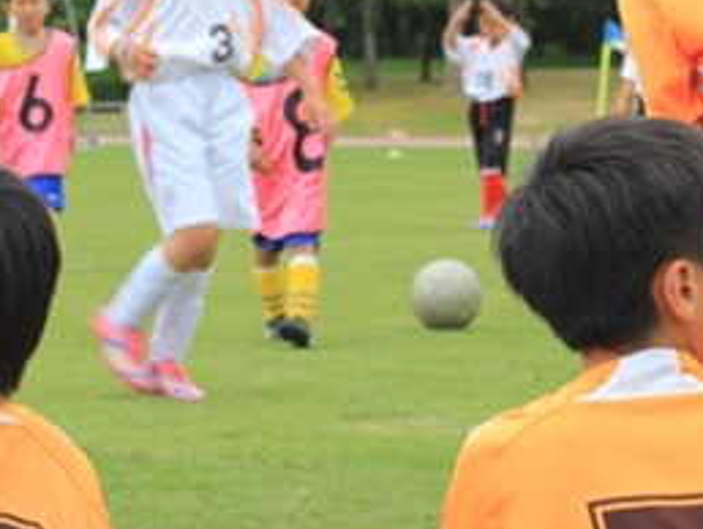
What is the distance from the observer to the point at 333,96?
49.8ft

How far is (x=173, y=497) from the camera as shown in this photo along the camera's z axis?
7.10 metres

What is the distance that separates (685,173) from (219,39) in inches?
251

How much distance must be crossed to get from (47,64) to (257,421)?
9.69 metres

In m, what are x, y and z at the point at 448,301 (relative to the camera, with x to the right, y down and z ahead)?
(0.48, 0.18, 12.17)

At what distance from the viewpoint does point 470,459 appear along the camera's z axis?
10.2ft

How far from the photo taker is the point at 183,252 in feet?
29.5

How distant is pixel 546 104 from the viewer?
52.6 metres

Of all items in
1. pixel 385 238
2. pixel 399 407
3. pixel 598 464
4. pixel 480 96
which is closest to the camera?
pixel 598 464

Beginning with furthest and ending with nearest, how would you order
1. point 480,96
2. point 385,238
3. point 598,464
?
point 480,96 > point 385,238 > point 598,464

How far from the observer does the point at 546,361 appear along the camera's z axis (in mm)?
10842

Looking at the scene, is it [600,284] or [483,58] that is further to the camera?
[483,58]

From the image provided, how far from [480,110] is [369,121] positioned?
2608 cm

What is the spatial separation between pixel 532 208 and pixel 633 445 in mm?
346

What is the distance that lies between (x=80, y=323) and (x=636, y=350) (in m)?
9.51

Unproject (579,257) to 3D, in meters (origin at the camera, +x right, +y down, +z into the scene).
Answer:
(0.29, -0.01, 3.14)

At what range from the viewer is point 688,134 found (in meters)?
3.22

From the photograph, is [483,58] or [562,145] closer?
[562,145]

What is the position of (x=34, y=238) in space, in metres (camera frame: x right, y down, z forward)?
(-0.41, -0.03, 3.14)

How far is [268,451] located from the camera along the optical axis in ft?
26.3

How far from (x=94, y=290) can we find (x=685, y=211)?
11.5 m

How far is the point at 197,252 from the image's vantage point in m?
9.04

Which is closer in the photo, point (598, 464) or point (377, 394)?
point (598, 464)
